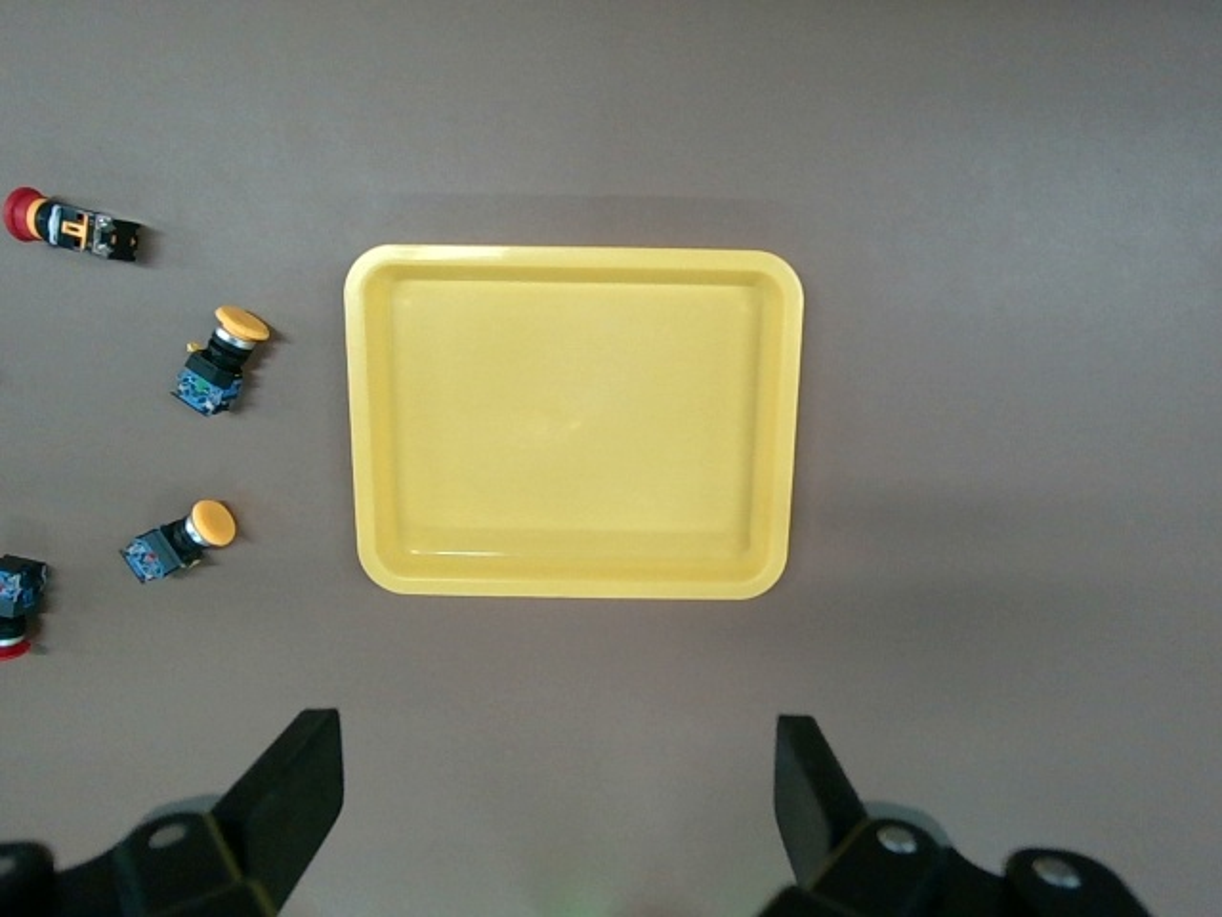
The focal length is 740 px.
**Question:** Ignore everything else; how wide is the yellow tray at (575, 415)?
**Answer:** about 33.3 centimeters

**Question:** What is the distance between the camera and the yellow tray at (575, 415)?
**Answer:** about 58.2 centimeters

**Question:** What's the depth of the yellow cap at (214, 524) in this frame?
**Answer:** about 58.2 centimeters

